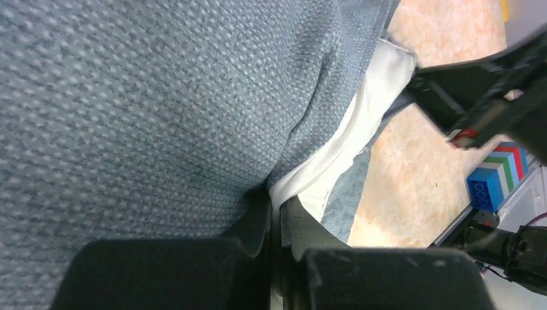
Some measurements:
The estimated depth of the coloured toy brick at (499, 175) from the camera is 47.6 cm.
Of the pillowcase at (142, 110) and the pillow at (361, 122), the one in front from the camera's view is the pillowcase.
The surface at (174, 122) appears at a camera distance of 10.0 cm.
In the depth comparison of the surface at (308, 89) and the surface at (100, 125), the closer one is the surface at (100, 125).
Seen from the camera, the surface at (250, 179) lies at a depth of 12.8 cm.
The pillowcase at (142, 110) and the coloured toy brick at (499, 175) sit about 57.7 cm from each other.
